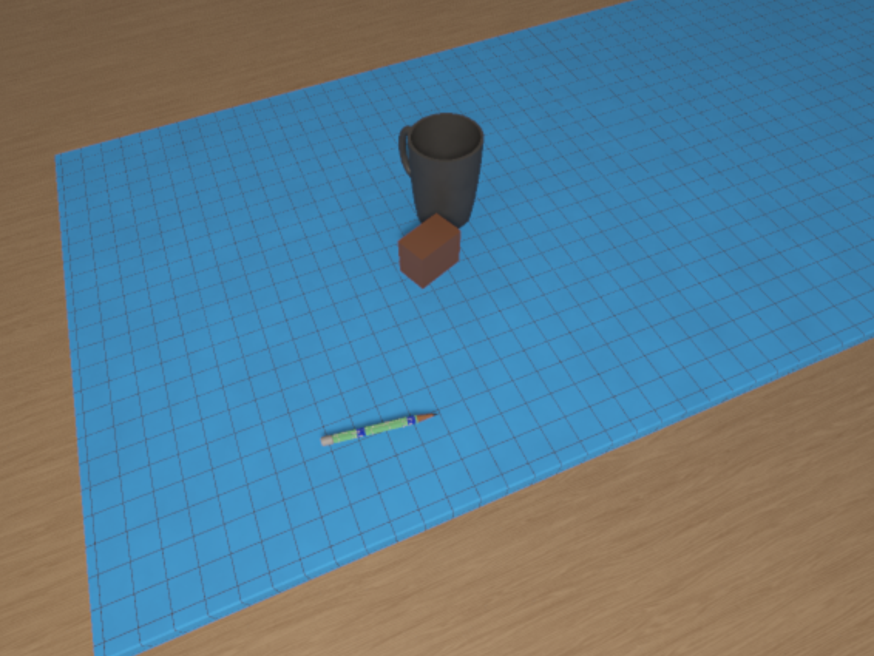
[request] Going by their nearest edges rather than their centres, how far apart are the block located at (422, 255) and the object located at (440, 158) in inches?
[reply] approximately 0.6 in
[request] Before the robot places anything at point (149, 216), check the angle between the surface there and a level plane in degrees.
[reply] approximately 0 degrees
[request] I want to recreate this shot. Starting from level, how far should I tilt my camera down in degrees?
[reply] approximately 56 degrees
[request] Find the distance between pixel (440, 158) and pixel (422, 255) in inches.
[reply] approximately 6.3 in
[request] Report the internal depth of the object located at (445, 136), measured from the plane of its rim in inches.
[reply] approximately 4.2 in
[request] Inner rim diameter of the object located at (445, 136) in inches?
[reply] approximately 3.1 in
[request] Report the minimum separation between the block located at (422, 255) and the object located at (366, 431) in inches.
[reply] approximately 6.4 in
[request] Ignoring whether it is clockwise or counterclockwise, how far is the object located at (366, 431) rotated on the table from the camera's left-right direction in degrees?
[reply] approximately 15 degrees
